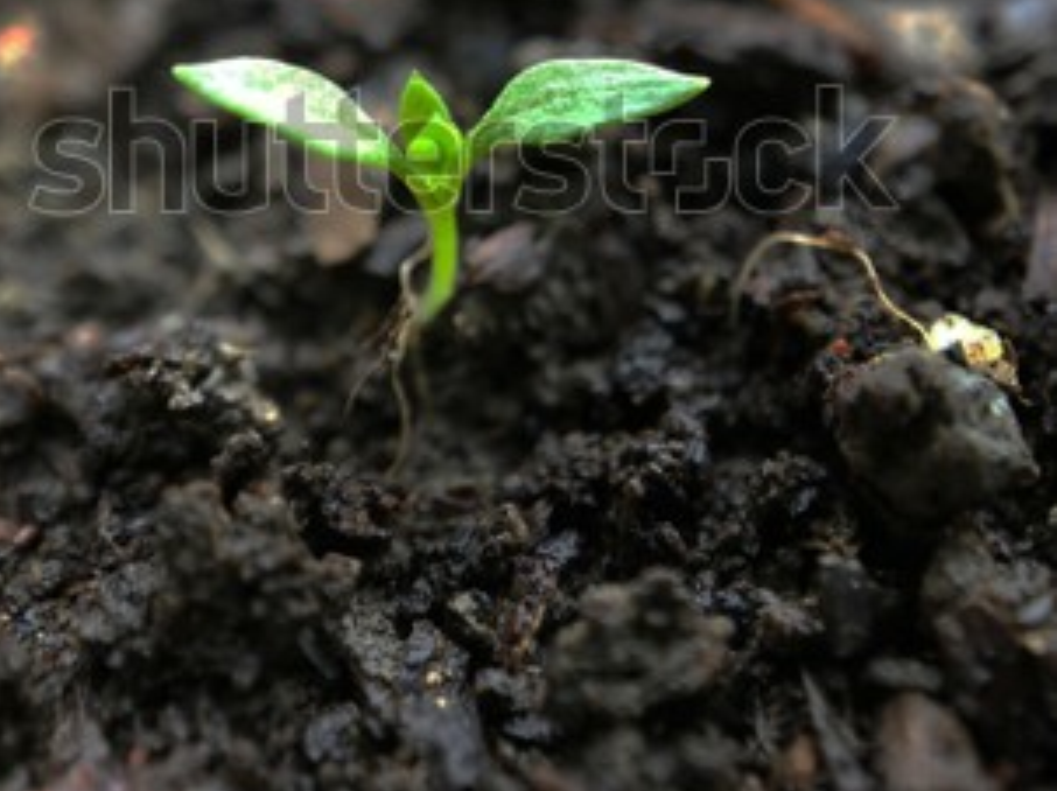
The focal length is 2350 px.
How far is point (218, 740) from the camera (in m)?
0.129
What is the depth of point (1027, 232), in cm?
14.9
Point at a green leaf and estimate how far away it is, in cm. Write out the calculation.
Location: (575, 103)
Edge pixels: (470, 131), (705, 78)
Span in pixels = sqrt((705 - 470)^2 + (131 - 78)^2) = 241 px
True span: about 1.4 cm
Depth = focal length * true span / span in pixels = 2350 * 1.4 / 241 = 13.7 cm
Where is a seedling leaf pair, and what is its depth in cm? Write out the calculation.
Location: (435, 131)
Edge pixels: (190, 89), (701, 89)
Span in pixels = 701 - 190 = 511 px
True span: about 3.0 cm
Depth = focal length * true span / span in pixels = 2350 * 3.0 / 511 = 13.8 cm
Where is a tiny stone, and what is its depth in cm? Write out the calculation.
Location: (929, 435)
Edge pixels: (834, 390), (1034, 481)
Span in pixels = sqrt((1034 - 834)^2 + (481 - 390)^2) = 220 px
True span: about 1.2 cm
Depth = focal length * true span / span in pixels = 2350 * 1.2 / 220 = 12.8 cm
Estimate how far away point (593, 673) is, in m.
0.127
